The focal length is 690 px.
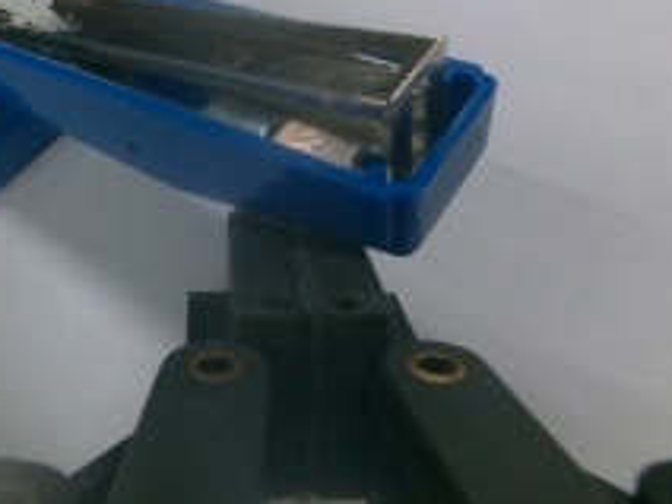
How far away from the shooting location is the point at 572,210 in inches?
5.71

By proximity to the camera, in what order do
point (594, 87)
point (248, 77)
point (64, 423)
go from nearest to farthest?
point (248, 77) < point (64, 423) < point (594, 87)

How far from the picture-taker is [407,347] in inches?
2.93

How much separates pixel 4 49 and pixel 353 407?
0.257ft

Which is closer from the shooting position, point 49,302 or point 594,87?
point 49,302

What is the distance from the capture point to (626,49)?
6.79 inches

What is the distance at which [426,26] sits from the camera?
17.0cm

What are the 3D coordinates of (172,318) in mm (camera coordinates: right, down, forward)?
(-29, 12, 121)

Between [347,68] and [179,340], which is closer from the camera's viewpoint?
[347,68]

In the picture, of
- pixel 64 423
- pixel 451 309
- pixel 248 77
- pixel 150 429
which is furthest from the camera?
pixel 451 309

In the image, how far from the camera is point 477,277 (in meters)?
0.134

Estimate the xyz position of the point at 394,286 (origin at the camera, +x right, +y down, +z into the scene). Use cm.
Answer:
(1.0, 0.6, 13.1)

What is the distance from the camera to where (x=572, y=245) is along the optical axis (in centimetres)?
14.0

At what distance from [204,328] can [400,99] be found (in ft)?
0.114

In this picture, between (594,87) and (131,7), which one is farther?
(594,87)

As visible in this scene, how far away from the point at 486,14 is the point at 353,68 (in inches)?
4.31

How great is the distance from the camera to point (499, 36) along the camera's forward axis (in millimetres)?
171

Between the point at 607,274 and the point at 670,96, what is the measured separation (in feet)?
0.174

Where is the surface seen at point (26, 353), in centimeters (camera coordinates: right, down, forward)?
(-5.4, 1.8, 11.4)

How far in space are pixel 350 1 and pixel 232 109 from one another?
10.3cm

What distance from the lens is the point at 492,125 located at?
155 mm

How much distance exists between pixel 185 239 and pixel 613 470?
8.1 cm

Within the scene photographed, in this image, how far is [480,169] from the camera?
0.486 ft
